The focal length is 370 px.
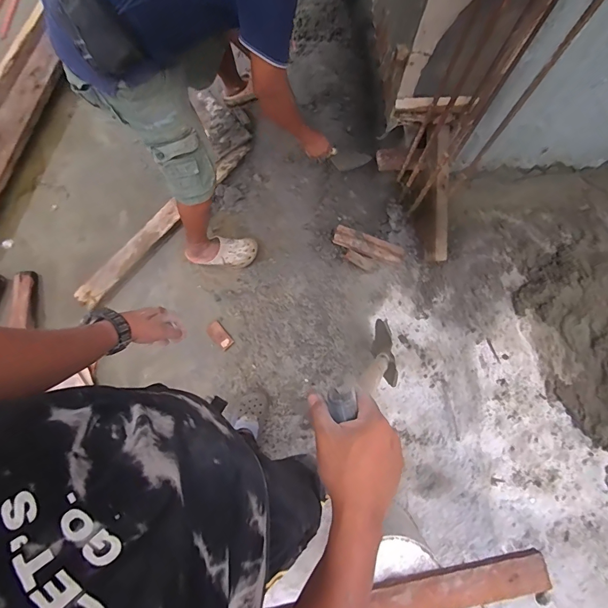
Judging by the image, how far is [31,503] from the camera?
0.197 m

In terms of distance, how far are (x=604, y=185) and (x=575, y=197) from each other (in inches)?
7.24

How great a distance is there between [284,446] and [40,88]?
171.3 centimetres

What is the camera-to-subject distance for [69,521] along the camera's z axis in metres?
0.216

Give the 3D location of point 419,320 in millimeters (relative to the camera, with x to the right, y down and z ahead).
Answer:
(447, 63, 1434)

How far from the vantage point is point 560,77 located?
1062mm

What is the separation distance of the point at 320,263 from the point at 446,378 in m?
0.648

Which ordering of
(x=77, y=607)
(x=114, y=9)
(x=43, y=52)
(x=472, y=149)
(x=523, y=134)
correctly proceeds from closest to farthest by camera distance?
(x=77, y=607), (x=114, y=9), (x=523, y=134), (x=472, y=149), (x=43, y=52)

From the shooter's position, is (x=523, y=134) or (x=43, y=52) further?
(x=43, y=52)

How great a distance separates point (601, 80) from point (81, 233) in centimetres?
187.4

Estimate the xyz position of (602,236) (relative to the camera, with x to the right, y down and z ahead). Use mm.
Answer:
(1153, -261, 1434)

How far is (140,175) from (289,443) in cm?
125.7

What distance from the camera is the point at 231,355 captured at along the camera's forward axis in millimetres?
1409

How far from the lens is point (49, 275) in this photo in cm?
151.6

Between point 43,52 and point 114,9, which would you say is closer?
point 114,9

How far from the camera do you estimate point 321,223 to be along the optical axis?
1.510 meters

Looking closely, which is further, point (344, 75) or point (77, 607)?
point (344, 75)

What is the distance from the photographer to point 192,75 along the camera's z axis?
1115 millimetres

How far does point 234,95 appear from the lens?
5.215 ft

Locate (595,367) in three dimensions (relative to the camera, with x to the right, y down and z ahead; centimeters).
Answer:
(105.5, 23.1, 134.1)

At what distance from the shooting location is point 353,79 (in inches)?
63.16

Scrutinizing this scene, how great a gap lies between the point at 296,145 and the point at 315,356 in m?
0.863

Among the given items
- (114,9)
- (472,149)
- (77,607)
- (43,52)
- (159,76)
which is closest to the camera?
(77,607)
